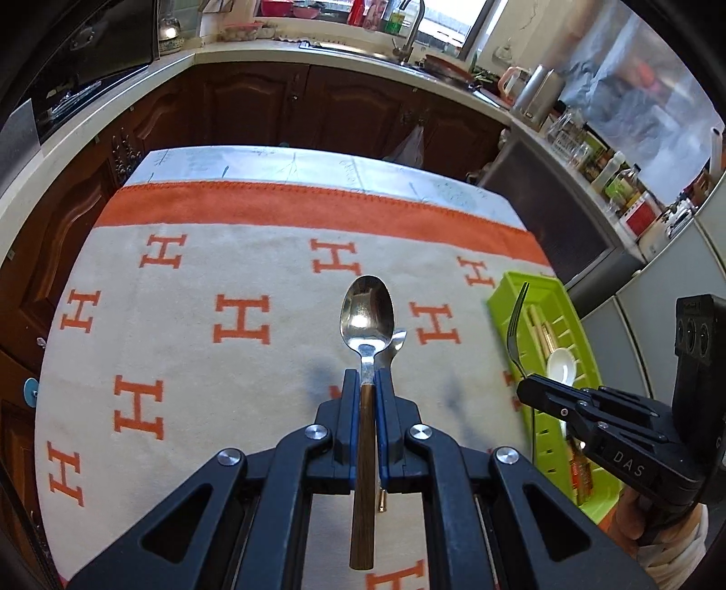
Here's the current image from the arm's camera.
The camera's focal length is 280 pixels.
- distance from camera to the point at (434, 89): 26 inches.
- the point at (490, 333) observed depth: 11 inches.
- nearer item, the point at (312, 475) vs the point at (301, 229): The point at (312, 475).
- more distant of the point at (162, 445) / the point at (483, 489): The point at (162, 445).
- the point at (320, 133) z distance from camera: 30 inches.
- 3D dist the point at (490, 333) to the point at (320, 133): 32 inches.
